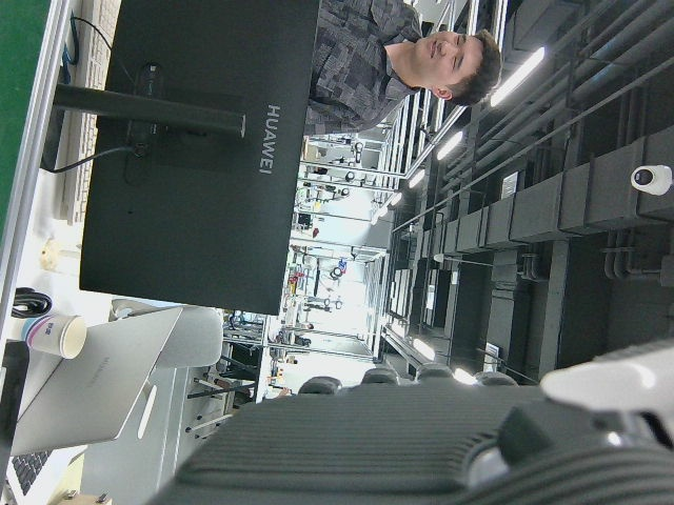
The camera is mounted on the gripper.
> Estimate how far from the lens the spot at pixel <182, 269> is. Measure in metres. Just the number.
0.746
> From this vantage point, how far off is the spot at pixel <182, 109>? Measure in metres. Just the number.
0.681
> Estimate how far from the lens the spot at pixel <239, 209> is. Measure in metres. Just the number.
0.739
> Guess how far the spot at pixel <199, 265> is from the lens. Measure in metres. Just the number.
0.744
